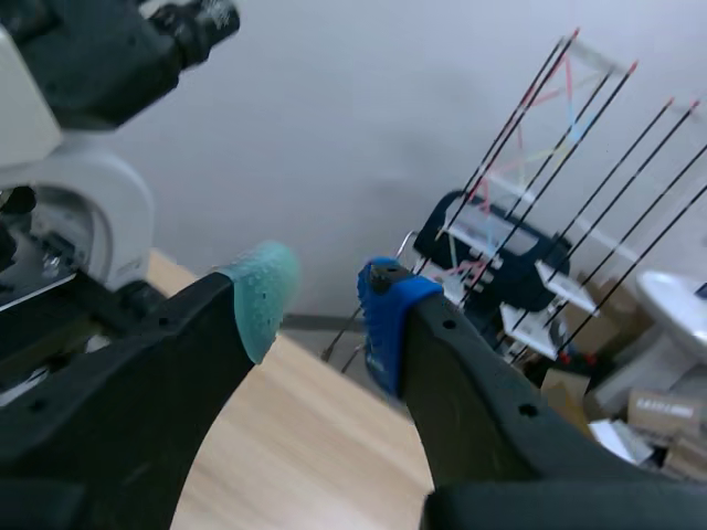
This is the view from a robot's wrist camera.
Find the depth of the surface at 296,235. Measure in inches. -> I'd estimate 58.4 inches.
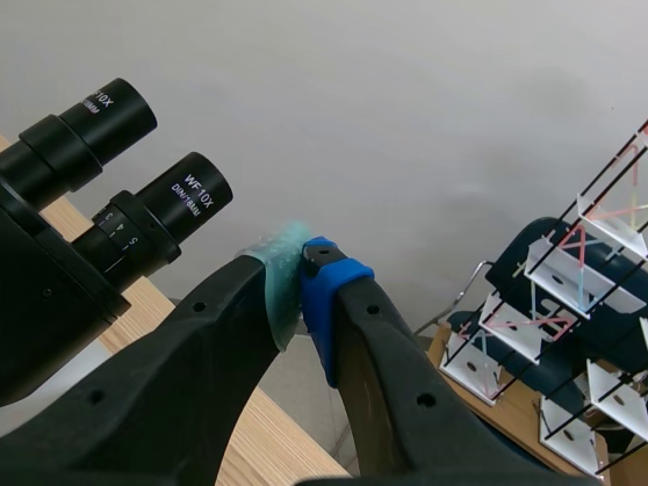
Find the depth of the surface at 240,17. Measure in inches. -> I'd estimate 37.9 inches.
